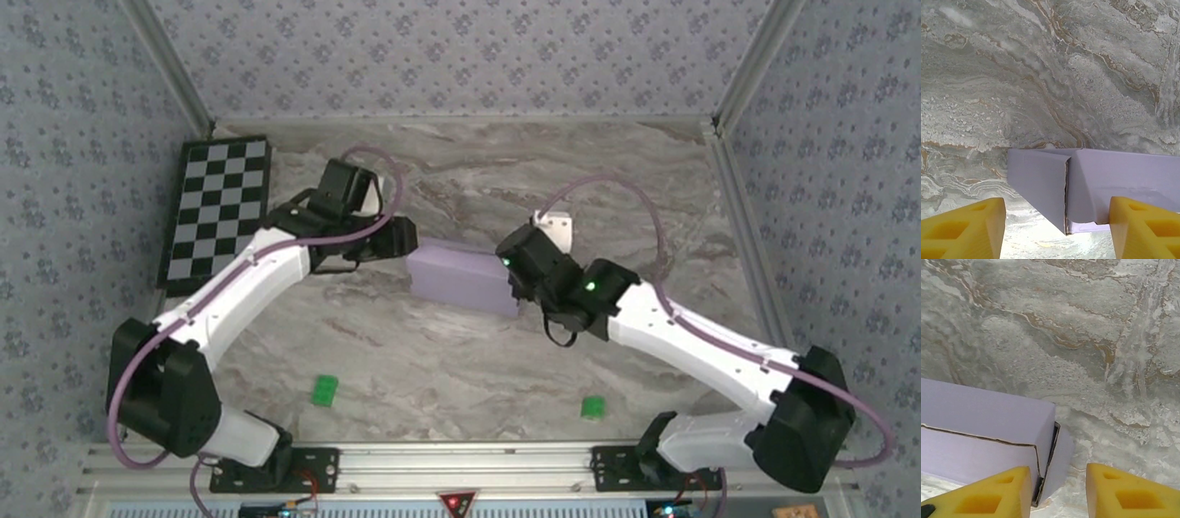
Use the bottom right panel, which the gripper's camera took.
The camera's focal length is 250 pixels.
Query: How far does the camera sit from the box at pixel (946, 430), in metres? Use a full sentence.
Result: From where the picture was taken, the box at pixel (946, 430) is about 0.119 metres away.
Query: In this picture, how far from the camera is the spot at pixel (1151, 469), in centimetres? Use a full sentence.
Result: The estimated depth of the spot at pixel (1151, 469) from the camera is 24.3 centimetres.
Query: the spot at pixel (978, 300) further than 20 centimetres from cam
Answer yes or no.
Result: yes
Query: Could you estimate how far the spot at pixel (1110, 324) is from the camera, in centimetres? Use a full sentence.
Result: The camera sees the spot at pixel (1110, 324) at a depth of 29.1 centimetres.
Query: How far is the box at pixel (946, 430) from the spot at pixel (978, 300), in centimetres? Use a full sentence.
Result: The segment joining the box at pixel (946, 430) and the spot at pixel (978, 300) has a length of 25.0 centimetres.
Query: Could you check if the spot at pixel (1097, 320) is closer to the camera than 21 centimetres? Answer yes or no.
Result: no
